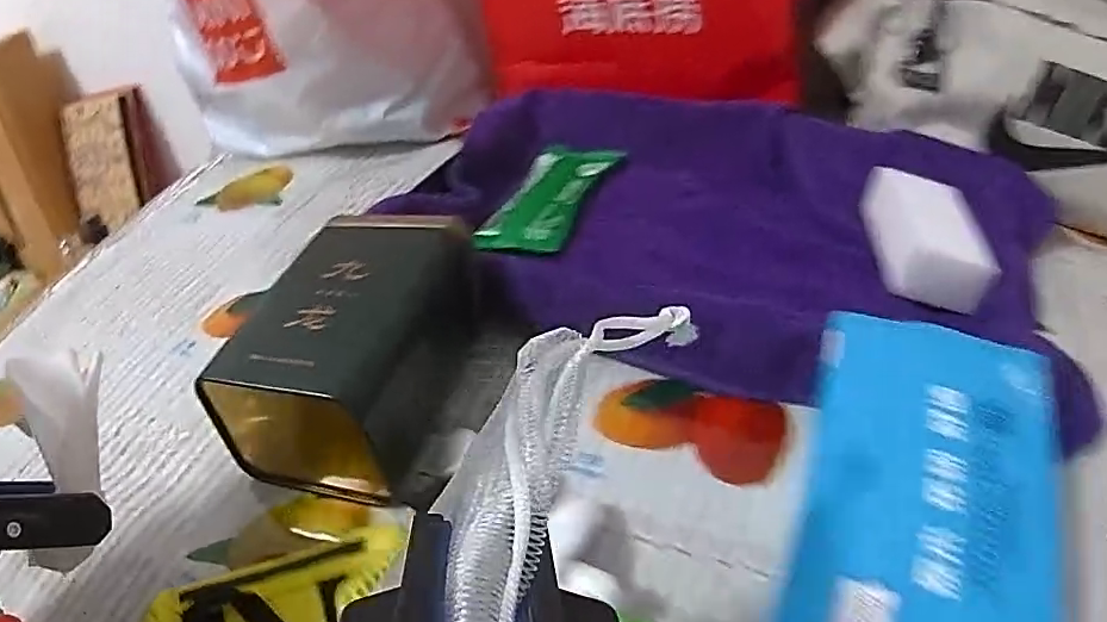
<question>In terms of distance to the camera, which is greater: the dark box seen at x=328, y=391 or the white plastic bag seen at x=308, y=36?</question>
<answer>The white plastic bag, it's more distant.</answer>
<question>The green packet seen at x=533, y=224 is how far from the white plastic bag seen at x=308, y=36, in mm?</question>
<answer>approx 218 millimetres</answer>
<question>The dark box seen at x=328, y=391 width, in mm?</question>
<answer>About 90 millimetres.</answer>
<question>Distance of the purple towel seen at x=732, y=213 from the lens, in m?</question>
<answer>It's about 0.396 metres away.</answer>
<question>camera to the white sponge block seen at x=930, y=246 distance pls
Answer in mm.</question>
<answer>Roughly 297 millimetres.</answer>
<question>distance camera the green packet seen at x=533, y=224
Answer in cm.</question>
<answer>Depth: 41.9 centimetres.</answer>
